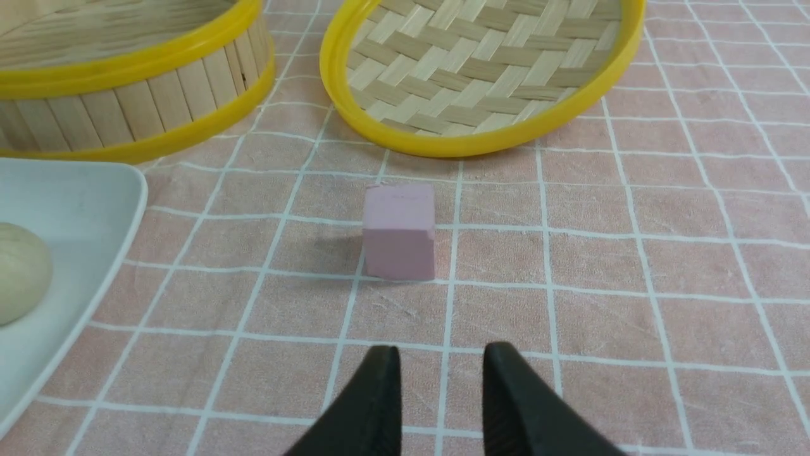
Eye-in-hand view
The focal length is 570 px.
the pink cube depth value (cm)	27.8
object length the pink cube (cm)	4.8
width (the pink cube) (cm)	3.3
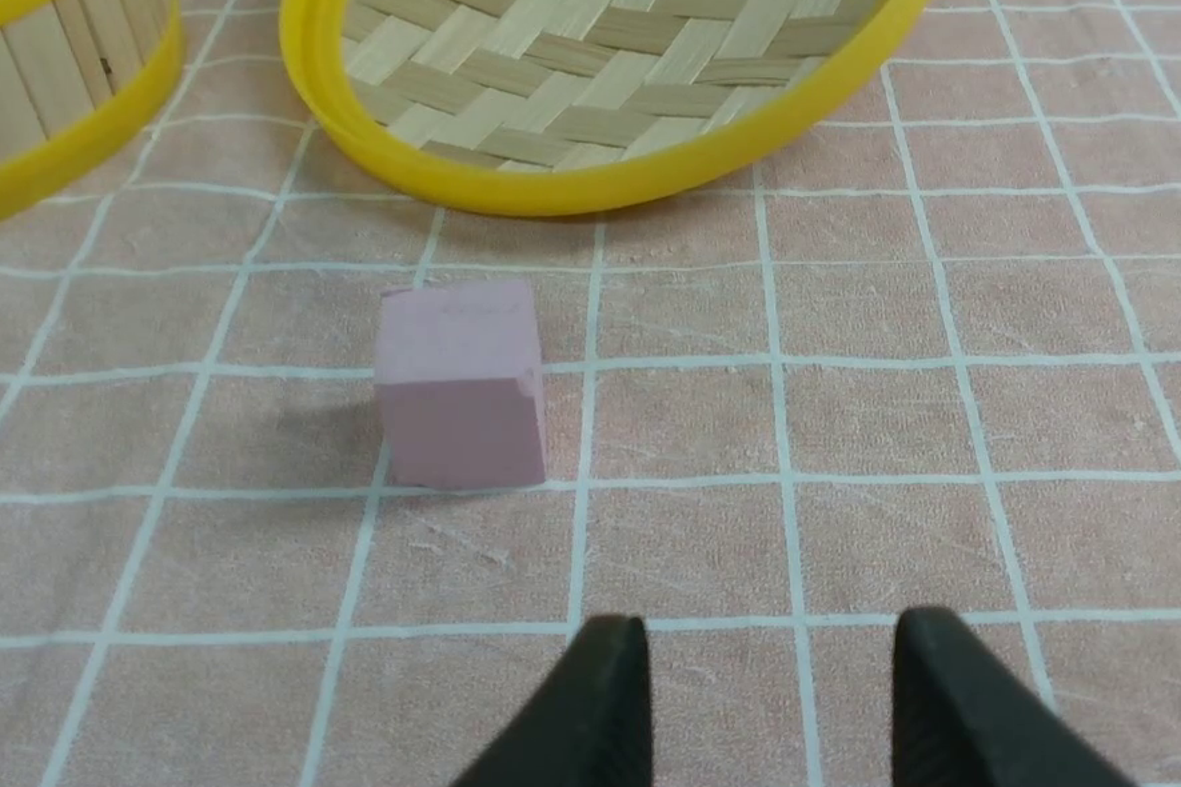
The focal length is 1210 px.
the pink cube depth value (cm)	26.2
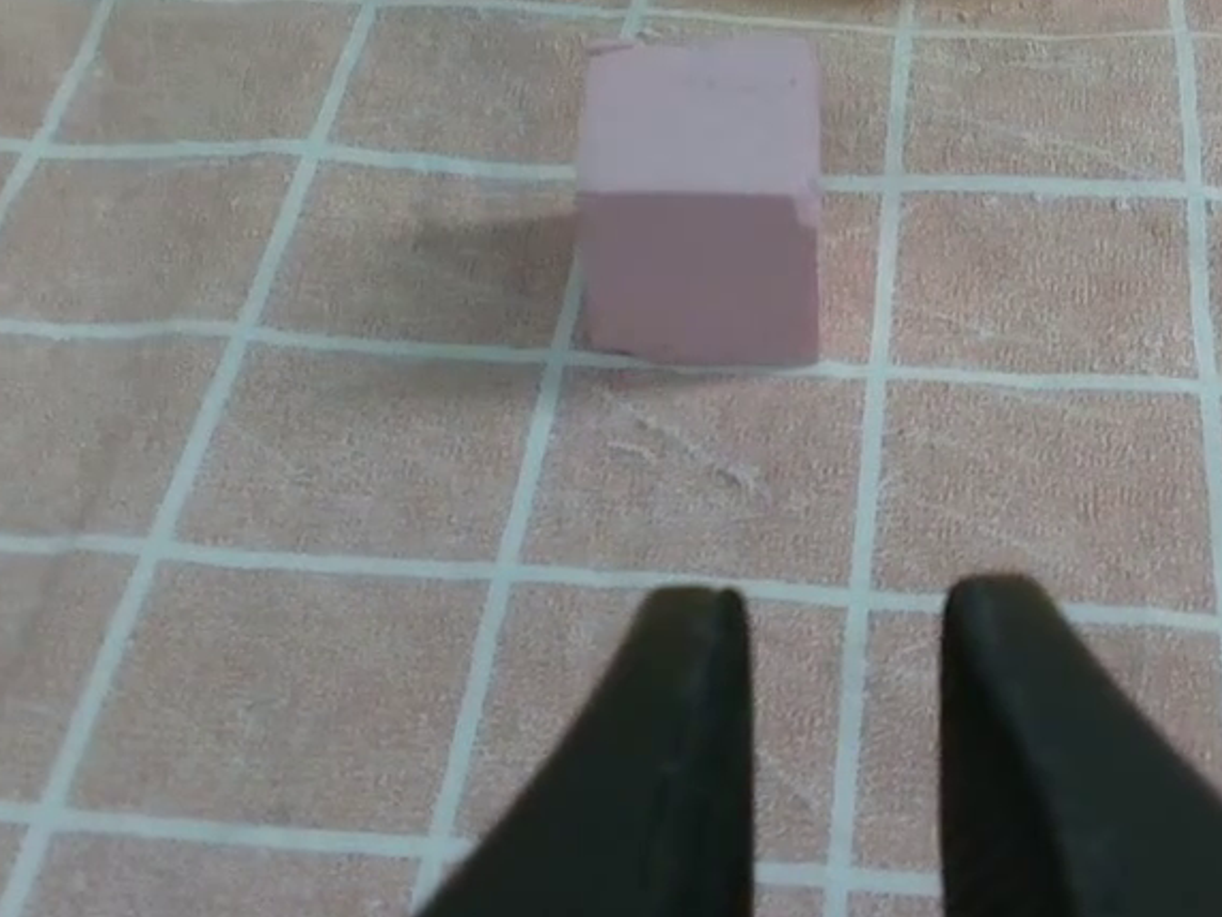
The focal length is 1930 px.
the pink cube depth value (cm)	27.8
